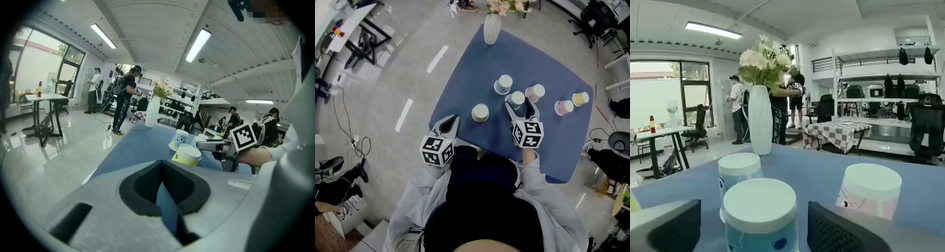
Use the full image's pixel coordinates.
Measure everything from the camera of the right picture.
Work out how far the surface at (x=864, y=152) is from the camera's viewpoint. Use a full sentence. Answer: The distance between the lens and the surface at (x=864, y=152) is 2.6 m.
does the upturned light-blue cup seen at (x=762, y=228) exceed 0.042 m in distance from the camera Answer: yes
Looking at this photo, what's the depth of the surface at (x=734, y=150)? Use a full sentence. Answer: The distance between the lens and the surface at (x=734, y=150) is 2.9 m.
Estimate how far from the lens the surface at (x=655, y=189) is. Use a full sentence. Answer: The surface at (x=655, y=189) lies at roughly 0.2 m from the camera.
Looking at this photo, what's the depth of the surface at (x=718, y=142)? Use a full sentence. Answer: In this image, the depth of the surface at (x=718, y=142) is roughly 3.5 m.
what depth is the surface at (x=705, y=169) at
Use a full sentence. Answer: From where the picture was taken, the surface at (x=705, y=169) is about 0.3 m away.
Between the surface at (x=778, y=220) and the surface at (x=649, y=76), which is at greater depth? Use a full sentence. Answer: Between the surface at (x=778, y=220) and the surface at (x=649, y=76), the more distant from the lens is the surface at (x=649, y=76).
